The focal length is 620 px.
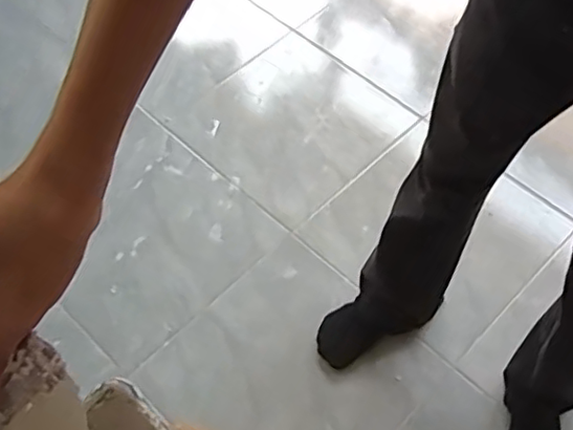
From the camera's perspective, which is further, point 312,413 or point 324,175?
point 324,175

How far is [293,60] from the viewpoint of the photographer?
1474mm

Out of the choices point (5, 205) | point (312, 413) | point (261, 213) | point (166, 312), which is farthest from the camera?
point (261, 213)

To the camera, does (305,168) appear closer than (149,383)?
No

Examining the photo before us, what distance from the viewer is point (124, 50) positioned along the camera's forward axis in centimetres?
31.2

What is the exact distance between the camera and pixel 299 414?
1.010 m

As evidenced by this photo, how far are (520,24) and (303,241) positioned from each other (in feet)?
2.331

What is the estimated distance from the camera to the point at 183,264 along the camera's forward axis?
1169 millimetres

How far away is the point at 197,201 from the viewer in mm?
1239

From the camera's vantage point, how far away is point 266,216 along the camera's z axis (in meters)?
1.231

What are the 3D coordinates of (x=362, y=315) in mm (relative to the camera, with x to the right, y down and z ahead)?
(136, 178, 1076)

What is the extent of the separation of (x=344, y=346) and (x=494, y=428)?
0.940ft

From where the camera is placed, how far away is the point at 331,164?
49.77 inches

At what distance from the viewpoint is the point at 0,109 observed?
1.400m

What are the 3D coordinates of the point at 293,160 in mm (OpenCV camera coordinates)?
(18, -110, 1308)

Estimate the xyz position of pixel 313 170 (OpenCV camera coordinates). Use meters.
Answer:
(0.059, -0.089, 1.286)

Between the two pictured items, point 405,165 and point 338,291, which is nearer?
point 338,291

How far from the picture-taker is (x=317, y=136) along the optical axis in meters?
1.323

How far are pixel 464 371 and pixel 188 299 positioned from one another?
507 millimetres

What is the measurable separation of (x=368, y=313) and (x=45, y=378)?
0.789m

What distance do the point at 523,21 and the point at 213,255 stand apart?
77.4 cm

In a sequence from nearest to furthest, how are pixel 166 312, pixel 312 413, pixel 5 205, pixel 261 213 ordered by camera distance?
pixel 5 205 < pixel 312 413 < pixel 166 312 < pixel 261 213

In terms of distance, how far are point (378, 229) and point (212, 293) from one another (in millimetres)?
338
